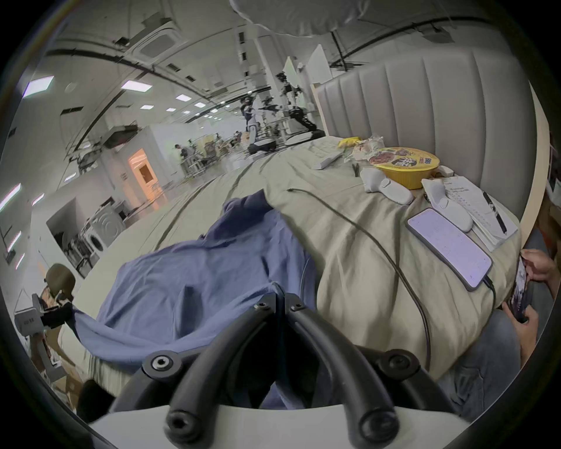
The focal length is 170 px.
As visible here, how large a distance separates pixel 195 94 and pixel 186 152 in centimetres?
310.8

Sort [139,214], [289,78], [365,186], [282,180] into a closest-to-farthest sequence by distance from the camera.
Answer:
[365,186]
[282,180]
[289,78]
[139,214]

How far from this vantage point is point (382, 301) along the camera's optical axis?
0.515 ft

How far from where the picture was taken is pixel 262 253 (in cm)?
28.8

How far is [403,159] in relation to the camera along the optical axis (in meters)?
0.306

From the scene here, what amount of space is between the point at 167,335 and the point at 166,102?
8654mm

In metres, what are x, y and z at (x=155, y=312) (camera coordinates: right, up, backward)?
(-0.250, -0.174, -0.238)

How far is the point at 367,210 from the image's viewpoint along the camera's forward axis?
0.289 m

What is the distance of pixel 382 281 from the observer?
0.575 ft

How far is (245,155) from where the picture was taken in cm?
487.8

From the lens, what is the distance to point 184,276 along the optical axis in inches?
11.83

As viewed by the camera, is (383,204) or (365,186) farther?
(365,186)

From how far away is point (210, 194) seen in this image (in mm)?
721

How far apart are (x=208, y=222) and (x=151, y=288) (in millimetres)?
250

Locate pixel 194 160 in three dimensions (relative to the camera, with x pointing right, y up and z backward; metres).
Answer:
(-3.178, 2.359, -5.267)

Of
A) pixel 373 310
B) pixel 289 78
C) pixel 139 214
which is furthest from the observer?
pixel 139 214

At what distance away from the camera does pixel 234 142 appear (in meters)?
6.133

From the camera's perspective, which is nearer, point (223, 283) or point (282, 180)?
point (223, 283)

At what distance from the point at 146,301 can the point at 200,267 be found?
16.6 cm

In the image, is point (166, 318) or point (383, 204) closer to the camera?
point (166, 318)

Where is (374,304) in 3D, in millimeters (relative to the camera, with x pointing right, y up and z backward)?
(109, -93, -158)

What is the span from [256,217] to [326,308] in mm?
254

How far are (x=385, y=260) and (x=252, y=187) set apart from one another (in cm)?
49.9
